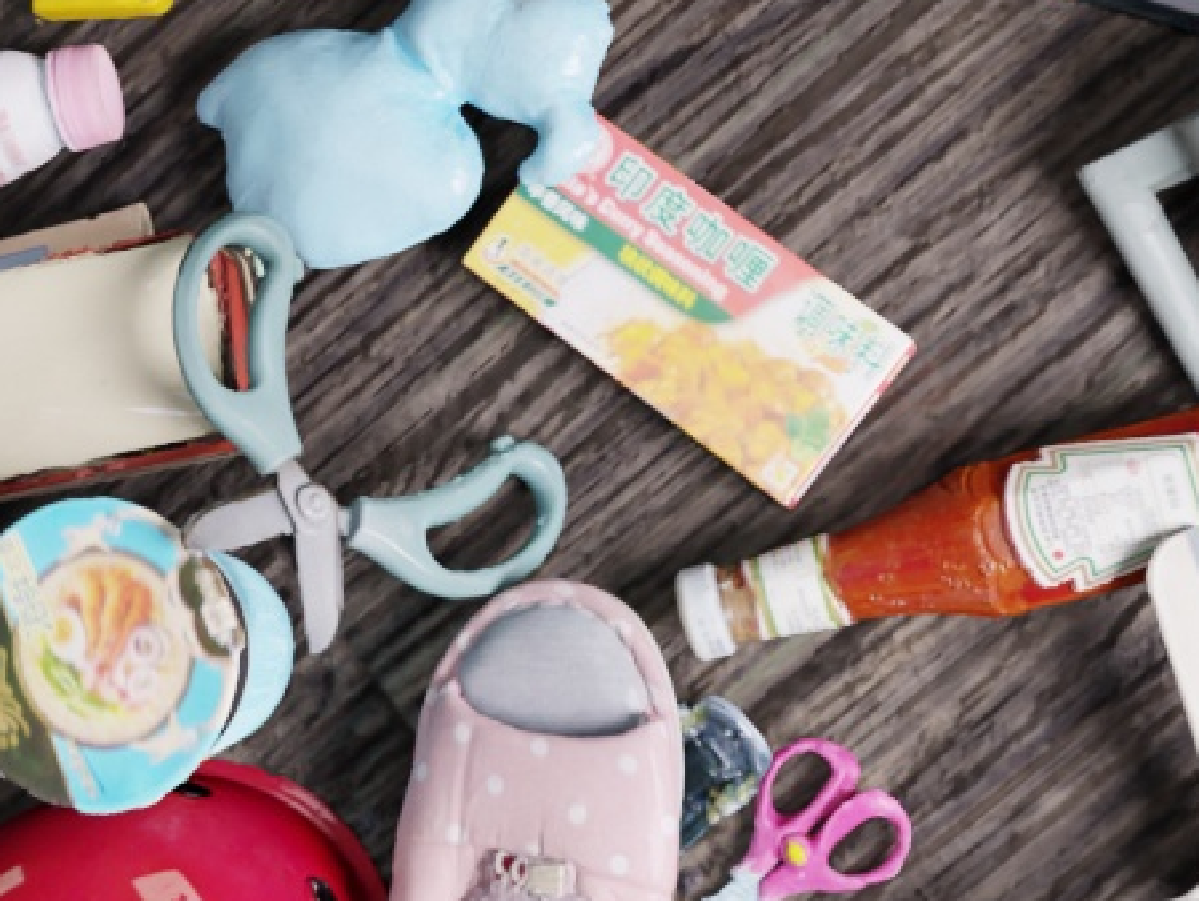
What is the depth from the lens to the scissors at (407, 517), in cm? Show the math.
Opposite edges: (178, 260), (539, 565)
True size across the view ≈ 17.4 cm
Size in pixels = √((539 - 178)² + (565 - 260)²) = 473 px
Focal length ≈ 2440 px
Depth = focal length × true size / size in pixels = 2440 × 17.4 / 473 = 89.8 cm
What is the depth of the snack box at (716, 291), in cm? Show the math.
Opposite edges: (517, 188), (847, 439)
True size across the view ≈ 15.6 cm
Size in pixels = √((847 - 517)² + (439 - 188)²) = 415 px
Depth = focal length × true size / size in pixels = 2440 × 15.6 / 415 = 91.7 cm
